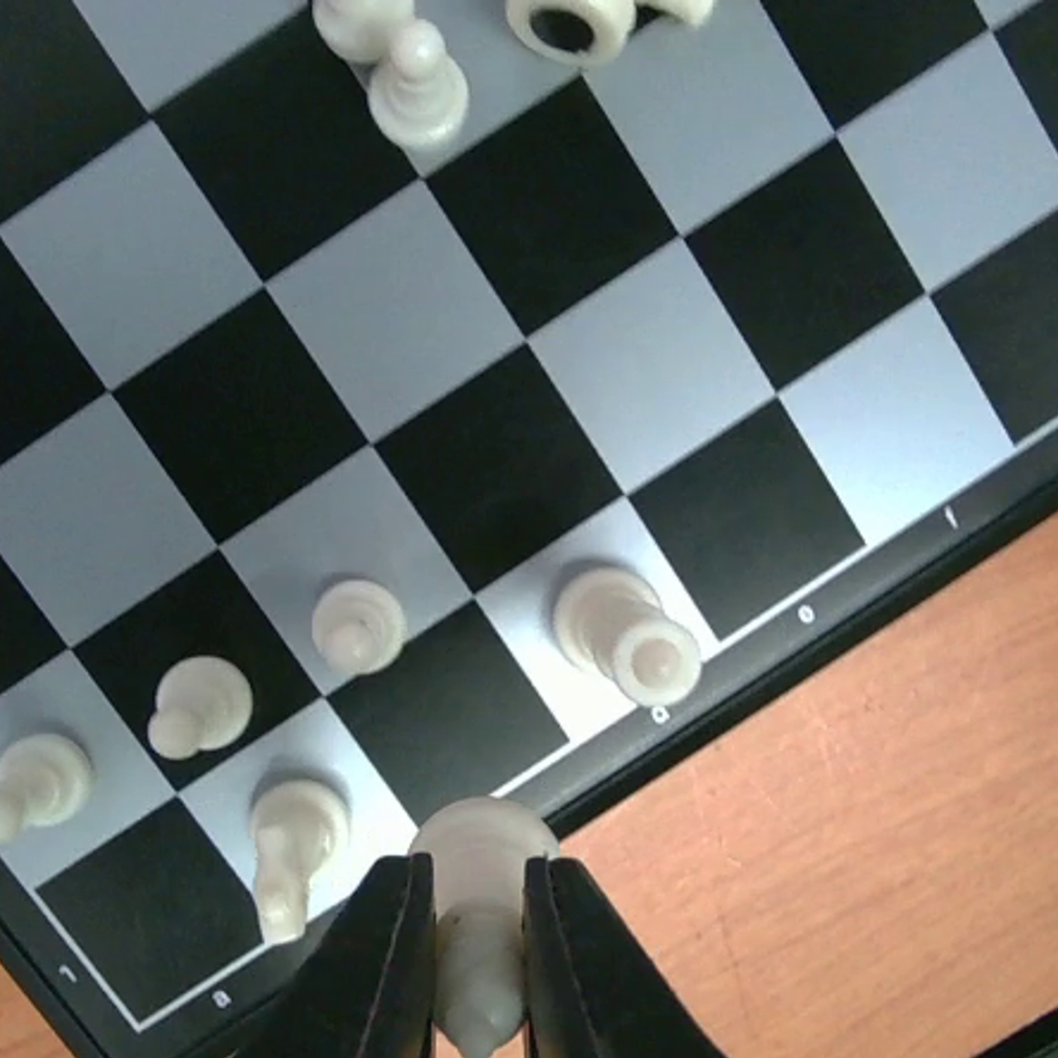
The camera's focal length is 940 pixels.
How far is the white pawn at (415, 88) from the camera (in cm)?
14.4
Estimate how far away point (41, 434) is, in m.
0.156
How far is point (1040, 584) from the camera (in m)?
0.185
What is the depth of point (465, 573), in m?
0.162
